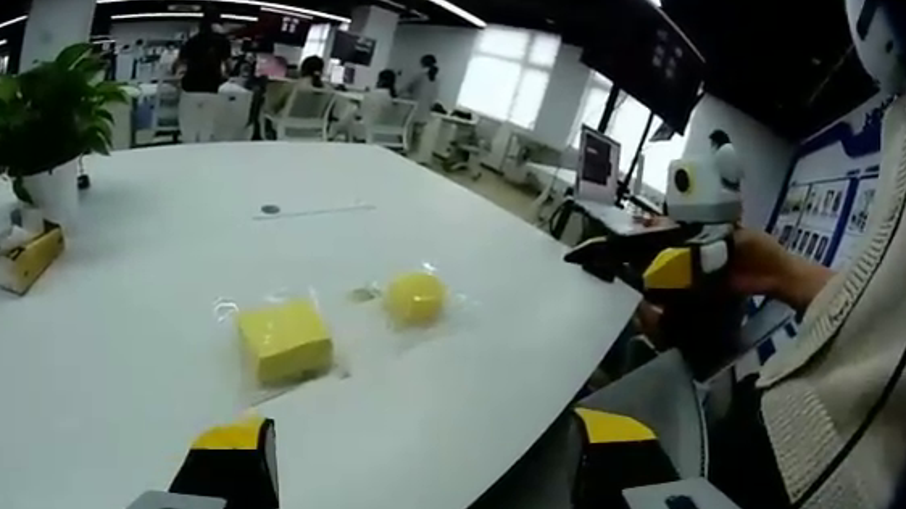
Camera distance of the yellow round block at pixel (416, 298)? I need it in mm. Around 436 mm.
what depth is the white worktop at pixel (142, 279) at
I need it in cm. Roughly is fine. That's 35 cm.
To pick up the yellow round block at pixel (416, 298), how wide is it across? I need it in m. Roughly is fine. 0.09 m wide.
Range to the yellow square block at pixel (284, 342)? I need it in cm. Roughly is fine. Around 31 cm.
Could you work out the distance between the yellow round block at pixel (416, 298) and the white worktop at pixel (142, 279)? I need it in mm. ~384 mm
